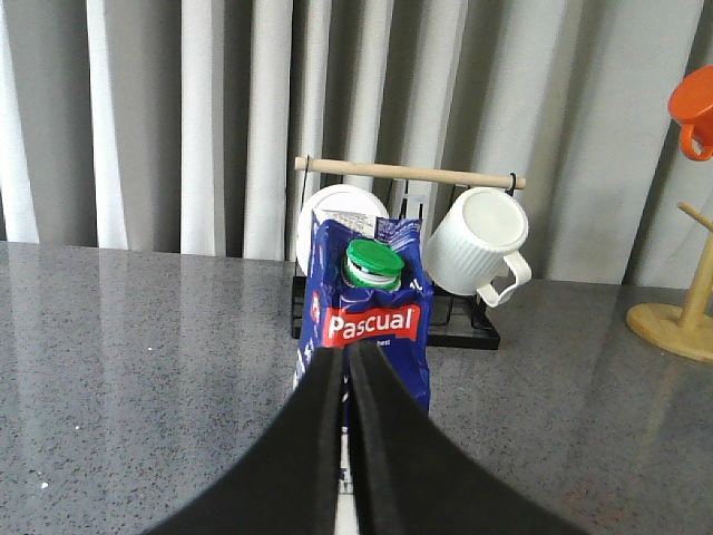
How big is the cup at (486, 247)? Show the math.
Real span ≈ 11.5 cm
Endpoints: (455, 294), (517, 204)
Span in pixels = √((517 - 455)² + (294 - 204)²) = 109 px
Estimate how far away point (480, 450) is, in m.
0.438
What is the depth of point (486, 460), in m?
0.427
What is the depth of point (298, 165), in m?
0.562
